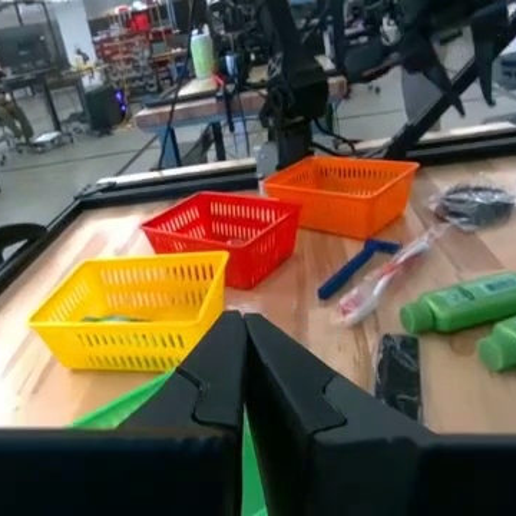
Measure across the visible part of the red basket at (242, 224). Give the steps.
Real span ~ 16.7 cm
Edges: (142, 227), (292, 249)
Span in pixels = sqrt((292 - 142)**2 + (249 - 227)**2) = 152 px
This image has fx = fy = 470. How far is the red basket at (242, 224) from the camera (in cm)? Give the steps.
Depth = focal length * real span / span in pixels = 470 * 16.7 / 152 = 51.6 cm
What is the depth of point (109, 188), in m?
0.819
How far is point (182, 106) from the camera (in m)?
1.683
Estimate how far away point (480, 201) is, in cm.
50.9
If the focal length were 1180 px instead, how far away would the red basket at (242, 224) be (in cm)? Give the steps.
Depth = focal length * real span / span in pixels = 1180 * 16.7 / 152 = 129.6 cm
